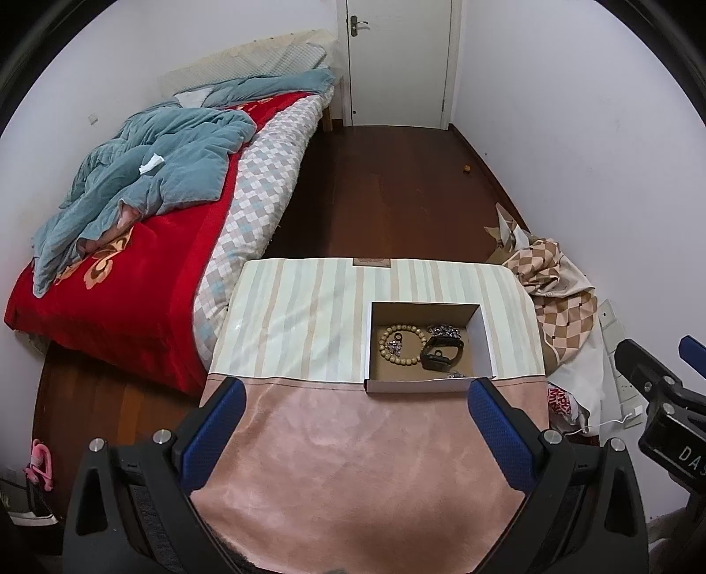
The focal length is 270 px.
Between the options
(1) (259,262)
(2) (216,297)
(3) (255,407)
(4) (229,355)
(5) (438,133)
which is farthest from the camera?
(5) (438,133)

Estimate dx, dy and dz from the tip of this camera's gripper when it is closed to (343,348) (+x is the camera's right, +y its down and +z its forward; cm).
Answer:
(-1.9, 4.2, 29.6)

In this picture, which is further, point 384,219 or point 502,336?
point 384,219

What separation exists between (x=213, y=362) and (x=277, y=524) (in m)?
0.285

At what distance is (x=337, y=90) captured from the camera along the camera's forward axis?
169.7 cm

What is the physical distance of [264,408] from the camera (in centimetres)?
37.0

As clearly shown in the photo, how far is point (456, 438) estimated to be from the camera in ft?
1.116

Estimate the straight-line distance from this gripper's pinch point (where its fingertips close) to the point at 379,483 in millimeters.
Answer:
283

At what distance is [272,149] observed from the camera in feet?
2.584

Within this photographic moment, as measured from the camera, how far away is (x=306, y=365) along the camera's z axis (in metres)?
0.411

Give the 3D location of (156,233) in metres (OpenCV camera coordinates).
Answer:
(-0.506, -0.169, 0.535)

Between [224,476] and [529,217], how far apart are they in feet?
4.860

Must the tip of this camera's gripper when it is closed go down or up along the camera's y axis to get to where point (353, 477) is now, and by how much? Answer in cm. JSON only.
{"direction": "down", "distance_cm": 21.0}

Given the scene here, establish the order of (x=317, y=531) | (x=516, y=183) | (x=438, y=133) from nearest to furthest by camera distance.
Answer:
1. (x=317, y=531)
2. (x=516, y=183)
3. (x=438, y=133)

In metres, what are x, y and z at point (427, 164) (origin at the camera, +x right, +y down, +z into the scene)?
(0.471, -0.890, 1.578)

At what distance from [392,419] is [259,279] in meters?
0.354

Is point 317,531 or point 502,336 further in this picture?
point 502,336

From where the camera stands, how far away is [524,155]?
1019mm

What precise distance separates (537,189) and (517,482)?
1.349m

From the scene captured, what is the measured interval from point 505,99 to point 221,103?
178.6 cm

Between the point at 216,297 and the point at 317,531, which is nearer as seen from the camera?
the point at 317,531

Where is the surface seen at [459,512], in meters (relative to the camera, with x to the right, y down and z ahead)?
(0.146, 0.301, 0.274)

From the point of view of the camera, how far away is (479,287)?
485 mm

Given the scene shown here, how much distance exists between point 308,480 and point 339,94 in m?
2.382

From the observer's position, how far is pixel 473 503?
280mm

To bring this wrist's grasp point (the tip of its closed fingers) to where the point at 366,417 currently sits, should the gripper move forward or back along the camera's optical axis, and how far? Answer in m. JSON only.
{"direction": "forward", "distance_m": 0.235}

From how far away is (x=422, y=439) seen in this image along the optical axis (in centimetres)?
34.3
